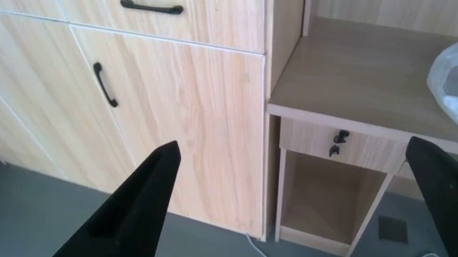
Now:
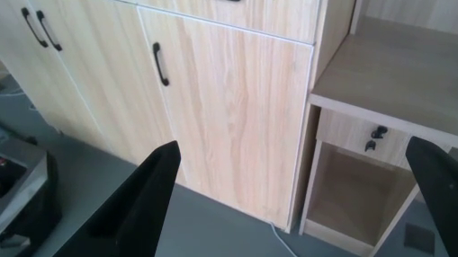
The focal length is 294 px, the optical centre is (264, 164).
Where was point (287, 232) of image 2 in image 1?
[263, 240]
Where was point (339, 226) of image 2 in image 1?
[314, 229]
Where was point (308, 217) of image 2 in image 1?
[282, 224]
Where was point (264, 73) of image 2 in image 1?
[218, 86]
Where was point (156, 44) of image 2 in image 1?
[97, 64]
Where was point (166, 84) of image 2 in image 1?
[115, 104]
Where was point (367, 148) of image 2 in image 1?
[331, 153]
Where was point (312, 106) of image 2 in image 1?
[271, 116]
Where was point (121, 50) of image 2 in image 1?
[60, 73]
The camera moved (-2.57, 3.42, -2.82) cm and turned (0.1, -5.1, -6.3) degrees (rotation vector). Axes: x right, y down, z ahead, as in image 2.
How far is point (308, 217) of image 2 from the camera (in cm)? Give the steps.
In image 1: (282, 224)
Lens distortion: small
With the camera's turn undone = (282, 224) rotated by (-0.1, 5.1, 6.3) degrees = (302, 228)
Shift in y = 228 − 217 = 11 px
Pixels from centre = 228 − 164 = 64 px
Depth = (focal length × move down − pixels from centre × move ahead) ÷ shift = (294 × 3.42 − 64 × (-2.82)) ÷ 11 = (1005.48 − (-180.48)) ÷ 11 = 1185.96 ÷ 11 = 107.8 cm
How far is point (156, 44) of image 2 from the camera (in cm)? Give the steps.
In image 1: (97, 64)
Lens distortion: small
With the camera's turn undone = (97, 64) rotated by (-0.1, 5.1, 6.3) degrees = (141, 53)
Shift in x = 141 − 156 = -15 px
Pixels from centre = 141 − 264 = -123 px
Depth = (focal length × move right − pixels from centre × move ahead) ÷ shift = (294 × (-2.57) − (-123) × (-2.82)) ÷ (-15) = (-755.58 − 346.86) ÷ (-15) = -1102.44 ÷ (-15) = 73.5 cm
